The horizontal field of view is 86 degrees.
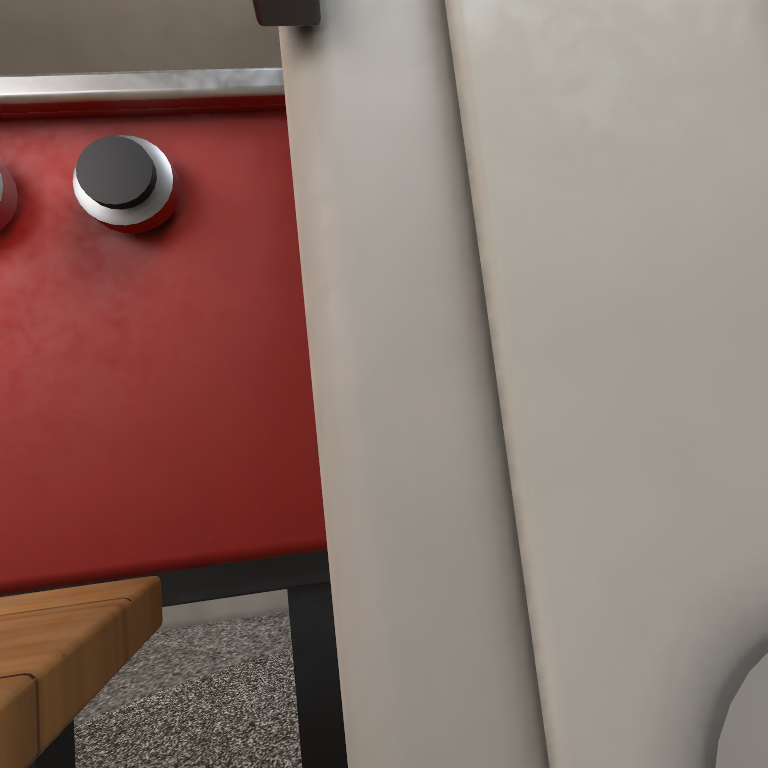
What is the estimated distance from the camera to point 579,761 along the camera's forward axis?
213mm

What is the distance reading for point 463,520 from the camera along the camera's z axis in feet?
0.780

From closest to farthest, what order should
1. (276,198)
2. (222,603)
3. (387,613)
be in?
(387,613) < (276,198) < (222,603)

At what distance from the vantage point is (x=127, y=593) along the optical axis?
1.413 ft

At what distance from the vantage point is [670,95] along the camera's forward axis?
0.851 ft

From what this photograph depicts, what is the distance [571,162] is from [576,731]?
317 millimetres

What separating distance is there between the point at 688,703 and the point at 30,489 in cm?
80.7

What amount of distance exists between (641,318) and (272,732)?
1.760 meters

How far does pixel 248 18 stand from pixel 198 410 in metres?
2.604

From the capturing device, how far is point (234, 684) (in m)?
1.692

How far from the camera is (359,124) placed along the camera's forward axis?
25.8 centimetres

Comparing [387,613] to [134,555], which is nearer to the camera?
[387,613]

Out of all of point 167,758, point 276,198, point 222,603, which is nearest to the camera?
point 276,198

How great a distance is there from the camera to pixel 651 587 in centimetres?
22.6

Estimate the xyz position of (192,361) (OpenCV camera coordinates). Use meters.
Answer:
(-0.309, -0.036, 0.663)

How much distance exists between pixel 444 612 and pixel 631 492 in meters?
0.125

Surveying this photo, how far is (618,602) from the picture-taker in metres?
0.223

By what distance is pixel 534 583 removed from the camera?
0.224m

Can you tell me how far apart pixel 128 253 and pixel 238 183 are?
21.5 cm

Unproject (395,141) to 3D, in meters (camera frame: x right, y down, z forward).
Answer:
(0.007, -0.152, 0.259)

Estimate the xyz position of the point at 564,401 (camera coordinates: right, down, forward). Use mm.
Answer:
(102, 10, 233)

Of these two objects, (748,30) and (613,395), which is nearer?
(613,395)

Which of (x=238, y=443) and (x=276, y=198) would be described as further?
(x=276, y=198)
